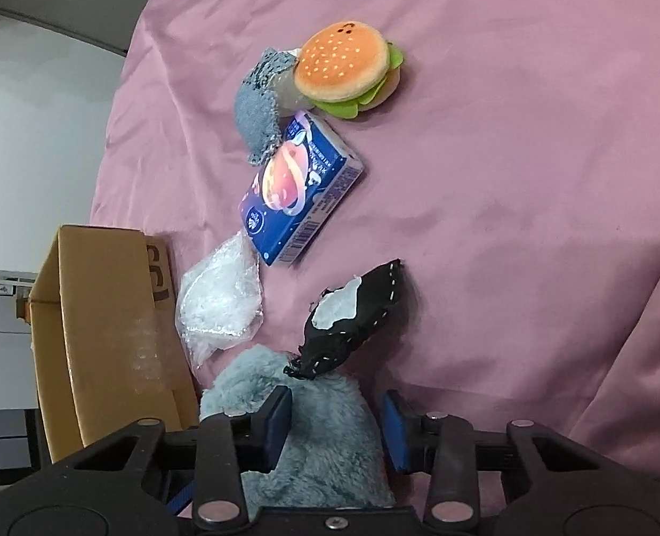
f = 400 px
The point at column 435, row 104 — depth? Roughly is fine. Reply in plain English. Looking through the camera, the point at column 435, row 104 is about 17 cm away.
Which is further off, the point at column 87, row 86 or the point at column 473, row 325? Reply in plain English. From the camera's viewpoint, the farther of the point at column 87, row 86 and the point at column 473, row 325 is the point at column 87, row 86.
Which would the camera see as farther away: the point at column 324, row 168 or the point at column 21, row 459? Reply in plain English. When the point at column 324, row 168 and the point at column 21, row 459 are compared by camera distance, the farther is the point at column 21, row 459.
